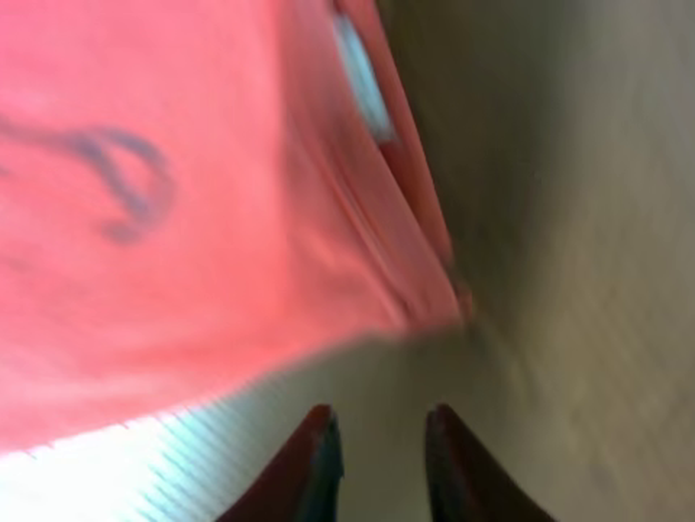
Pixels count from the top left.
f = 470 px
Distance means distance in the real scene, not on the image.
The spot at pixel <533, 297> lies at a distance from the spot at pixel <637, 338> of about 3.3 inches.
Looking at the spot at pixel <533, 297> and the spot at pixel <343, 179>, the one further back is the spot at pixel <533, 297>.
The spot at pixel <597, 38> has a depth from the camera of 9.3 inches.
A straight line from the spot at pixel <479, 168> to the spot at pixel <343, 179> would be 2.8 inches long.
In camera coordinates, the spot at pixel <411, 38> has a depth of 8.5 inches.
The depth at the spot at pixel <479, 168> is 9.3 inches.
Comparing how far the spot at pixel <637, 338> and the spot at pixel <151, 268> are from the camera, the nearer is the spot at pixel <151, 268>.
